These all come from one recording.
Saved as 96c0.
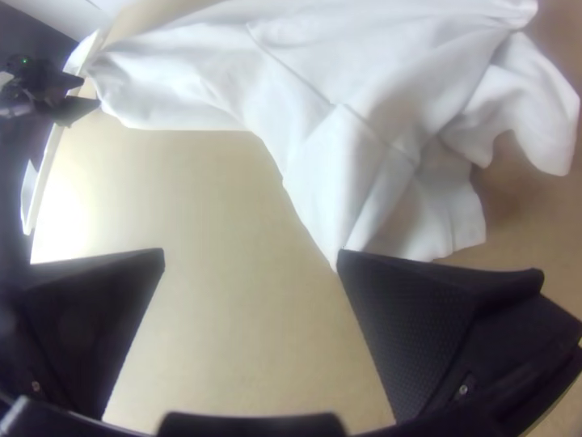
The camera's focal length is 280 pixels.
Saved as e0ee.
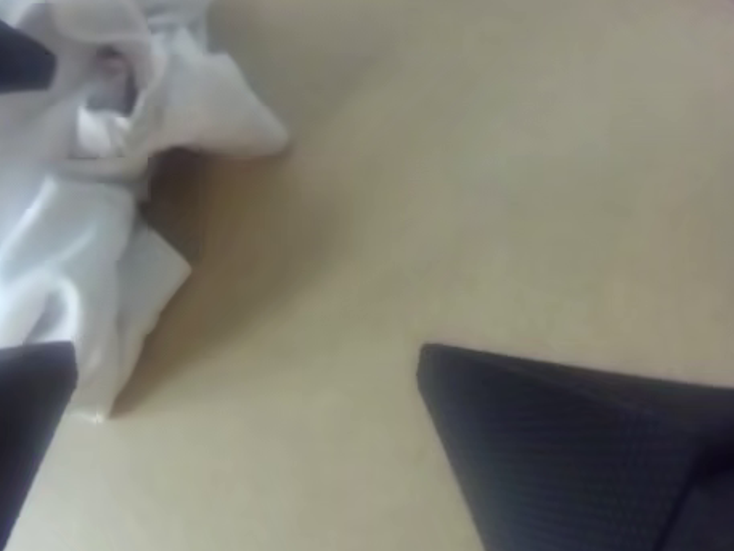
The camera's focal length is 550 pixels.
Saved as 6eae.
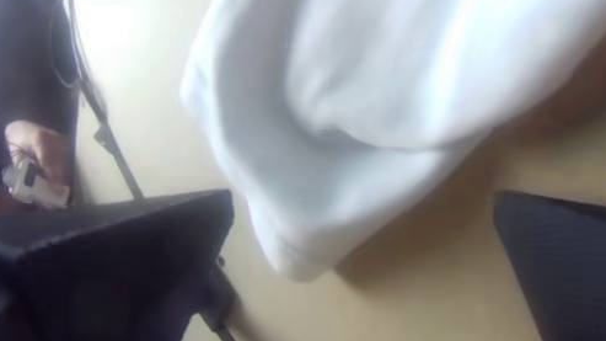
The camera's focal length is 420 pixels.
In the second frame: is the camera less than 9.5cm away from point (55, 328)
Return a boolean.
False

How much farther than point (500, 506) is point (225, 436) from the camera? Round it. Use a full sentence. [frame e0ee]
Subtracting the depth of point (500, 506) from that of point (225, 436) gives 10cm.

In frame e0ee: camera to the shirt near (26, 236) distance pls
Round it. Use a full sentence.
The distance from the camera to the shirt near (26, 236) is 15cm.

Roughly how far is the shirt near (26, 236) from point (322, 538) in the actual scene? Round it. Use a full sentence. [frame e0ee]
The real-world distance between the shirt near (26, 236) and point (322, 538) is approximately 14cm.

